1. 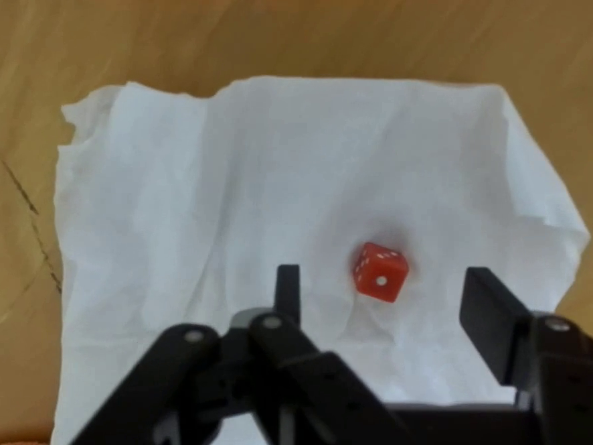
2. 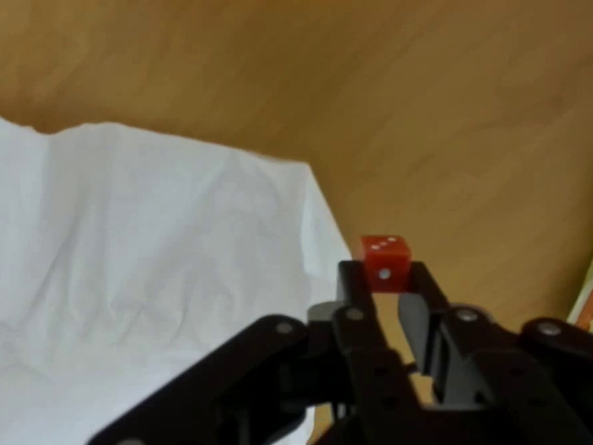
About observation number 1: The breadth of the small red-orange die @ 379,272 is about 19 mm.
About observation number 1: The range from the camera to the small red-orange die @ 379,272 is 175 mm.
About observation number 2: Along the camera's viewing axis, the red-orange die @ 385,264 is 159 mm out.
